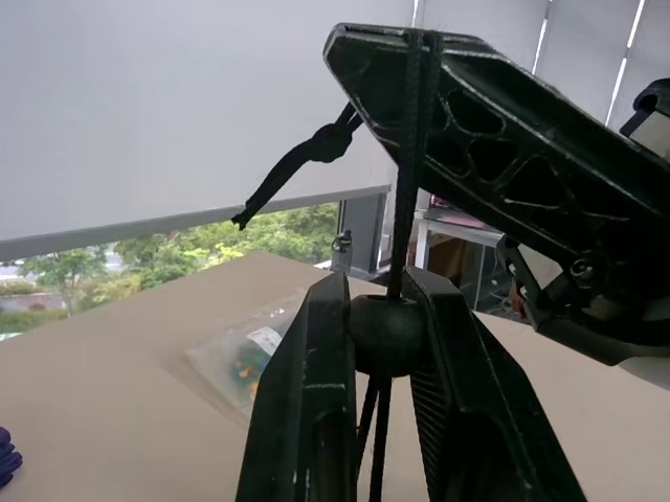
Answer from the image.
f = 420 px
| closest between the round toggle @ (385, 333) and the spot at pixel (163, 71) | The round toggle @ (385, 333). |
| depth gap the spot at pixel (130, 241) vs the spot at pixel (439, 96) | 65.6 cm. |
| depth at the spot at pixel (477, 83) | 6.8 cm. |
